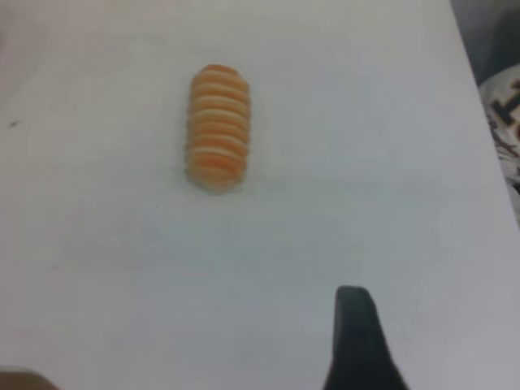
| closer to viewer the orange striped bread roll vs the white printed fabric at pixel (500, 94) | the orange striped bread roll |
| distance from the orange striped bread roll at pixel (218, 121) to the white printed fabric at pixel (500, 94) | 0.361 m |
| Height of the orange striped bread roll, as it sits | 0.044 m |
